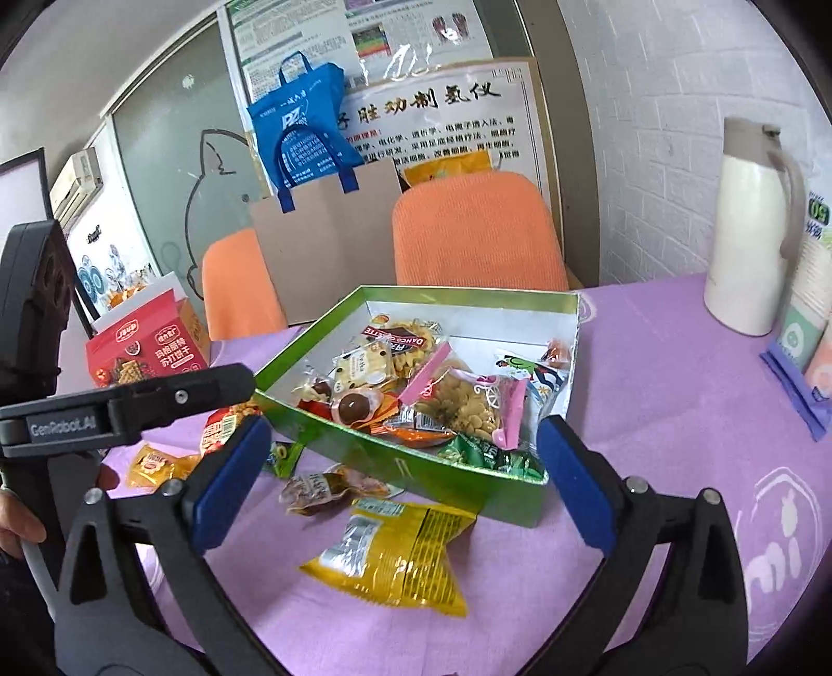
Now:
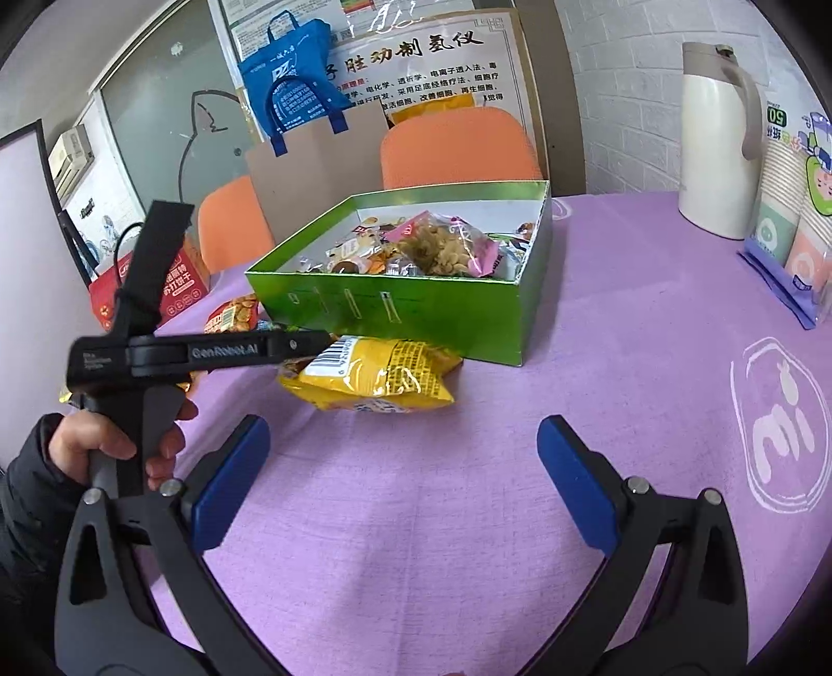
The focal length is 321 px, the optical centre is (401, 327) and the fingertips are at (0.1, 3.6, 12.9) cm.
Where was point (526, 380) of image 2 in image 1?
[539, 544]
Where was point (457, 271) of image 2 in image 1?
[479, 436]
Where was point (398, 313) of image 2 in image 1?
[412, 473]
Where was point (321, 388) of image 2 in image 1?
[335, 582]
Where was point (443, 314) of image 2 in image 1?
[459, 481]
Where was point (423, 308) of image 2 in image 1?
[438, 474]
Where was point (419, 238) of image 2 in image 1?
[440, 398]
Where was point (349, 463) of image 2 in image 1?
[361, 614]
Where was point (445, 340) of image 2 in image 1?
[459, 498]
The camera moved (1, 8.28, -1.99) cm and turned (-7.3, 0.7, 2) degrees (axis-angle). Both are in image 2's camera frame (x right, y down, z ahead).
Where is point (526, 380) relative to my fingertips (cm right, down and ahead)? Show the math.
Match in image 1: (539, 544)
Lens distortion: too large to triangulate
Estimated depth ~ 20.1 cm
Right of the camera ~ 8.4 cm
Down from the camera ~ 3.6 cm
From the fingertips = (right, down, depth) - fingertips = (8.4, 3.6, 20.1) - (0.1, 3.6, 12.9) = (8.3, 0.0, 7.2) cm
If I closed now, would that point be between the fingertips? no
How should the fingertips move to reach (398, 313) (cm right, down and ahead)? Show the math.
Match in image 1: (412, 473)
Lens distortion: too large to triangulate
Estimated depth ~ 22.8 cm
Right of the camera = (x - centre x) * depth / focal length = (398 - 401) * 22.8 / 321 = -0.2 cm
Down from the camera = (y - centre y) * depth / focal length = (313 - 327) * 22.8 / 321 = -1.0 cm
From the fingertips = (right, down, depth) - fingertips = (-0.2, -1.0, 22.8) - (0.1, 3.6, 12.9) = (-0.3, -4.6, 9.9) cm
If I closed now, would that point be between the fingertips? no
